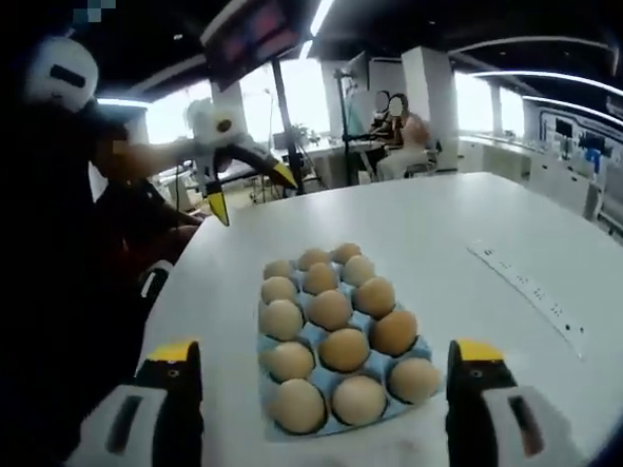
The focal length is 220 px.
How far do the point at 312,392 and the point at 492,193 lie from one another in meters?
0.764

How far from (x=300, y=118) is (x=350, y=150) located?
231.7 centimetres

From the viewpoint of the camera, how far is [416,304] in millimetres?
235

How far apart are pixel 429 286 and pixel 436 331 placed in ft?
0.255

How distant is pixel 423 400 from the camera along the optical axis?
0.113 meters

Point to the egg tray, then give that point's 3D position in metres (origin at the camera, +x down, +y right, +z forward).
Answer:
(267, 352), at (0.107, -0.041, 0.177)

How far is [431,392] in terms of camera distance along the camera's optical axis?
11.5 centimetres

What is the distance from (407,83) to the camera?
3.280 m

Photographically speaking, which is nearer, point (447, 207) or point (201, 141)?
point (201, 141)

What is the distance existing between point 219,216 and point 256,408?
22.0 centimetres

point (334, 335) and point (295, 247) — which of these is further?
point (295, 247)

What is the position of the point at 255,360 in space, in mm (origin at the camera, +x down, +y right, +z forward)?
(131, -60, 200)

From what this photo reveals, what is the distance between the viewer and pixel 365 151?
6.522 ft

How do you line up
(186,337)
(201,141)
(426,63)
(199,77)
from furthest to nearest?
(199,77) > (426,63) > (201,141) > (186,337)

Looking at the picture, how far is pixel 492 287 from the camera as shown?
0.223m

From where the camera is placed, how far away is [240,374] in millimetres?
184

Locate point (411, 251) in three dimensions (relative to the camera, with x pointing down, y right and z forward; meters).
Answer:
(0.029, 0.164, 0.337)

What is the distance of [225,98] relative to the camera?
11.226ft
